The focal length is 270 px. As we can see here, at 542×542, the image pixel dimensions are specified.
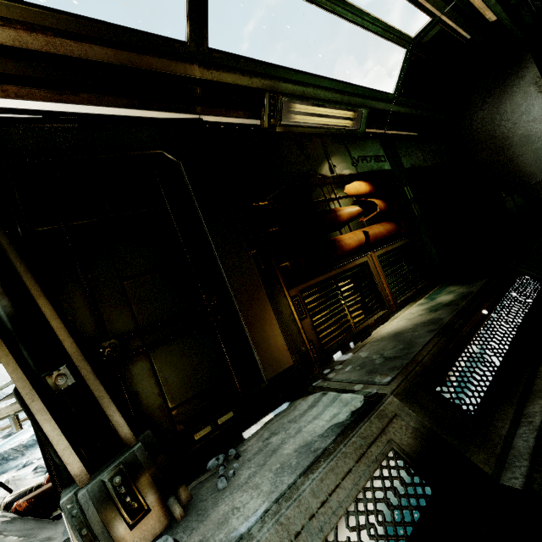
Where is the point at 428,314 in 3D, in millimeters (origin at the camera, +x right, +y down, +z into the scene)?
(1789, 494, 3070)

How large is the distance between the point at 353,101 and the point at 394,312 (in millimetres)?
3070

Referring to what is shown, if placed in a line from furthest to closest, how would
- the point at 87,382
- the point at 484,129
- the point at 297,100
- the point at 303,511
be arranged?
the point at 484,129, the point at 297,100, the point at 87,382, the point at 303,511

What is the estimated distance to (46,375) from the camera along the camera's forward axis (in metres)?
1.46

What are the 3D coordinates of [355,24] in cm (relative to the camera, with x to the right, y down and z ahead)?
(103, -303, 332)

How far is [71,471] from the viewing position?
54.4 inches

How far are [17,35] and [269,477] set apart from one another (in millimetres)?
3062

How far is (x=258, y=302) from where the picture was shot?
2396 mm

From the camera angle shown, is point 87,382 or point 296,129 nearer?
point 87,382

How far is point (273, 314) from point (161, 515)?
148 centimetres

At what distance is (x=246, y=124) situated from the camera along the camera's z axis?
3.01m

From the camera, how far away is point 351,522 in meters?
2.42

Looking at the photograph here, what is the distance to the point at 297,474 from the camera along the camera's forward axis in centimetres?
141

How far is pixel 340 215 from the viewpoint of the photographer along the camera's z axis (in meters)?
3.49

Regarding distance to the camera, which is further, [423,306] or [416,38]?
[416,38]

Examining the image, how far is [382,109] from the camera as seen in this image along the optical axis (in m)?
4.46

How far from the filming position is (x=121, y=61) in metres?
2.08

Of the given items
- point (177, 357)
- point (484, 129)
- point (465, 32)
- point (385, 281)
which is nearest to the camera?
point (177, 357)

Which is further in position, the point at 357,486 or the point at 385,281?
the point at 385,281

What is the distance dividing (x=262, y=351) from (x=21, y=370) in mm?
1527

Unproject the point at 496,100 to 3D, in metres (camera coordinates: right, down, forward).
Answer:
(5.11, -3.86, 6.14)

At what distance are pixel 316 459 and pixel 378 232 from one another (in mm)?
3219

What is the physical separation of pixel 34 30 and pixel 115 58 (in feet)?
1.54
